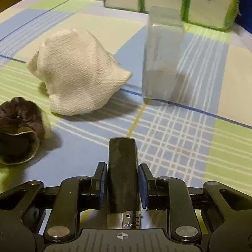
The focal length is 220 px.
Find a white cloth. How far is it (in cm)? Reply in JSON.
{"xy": [76, 71], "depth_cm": 19.5}
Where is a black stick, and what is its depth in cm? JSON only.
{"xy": [122, 171], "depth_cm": 14.0}
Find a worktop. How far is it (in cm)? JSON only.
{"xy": [181, 130], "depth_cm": 20.5}
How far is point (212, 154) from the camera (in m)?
0.185
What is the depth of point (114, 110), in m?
0.223
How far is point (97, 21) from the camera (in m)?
0.367
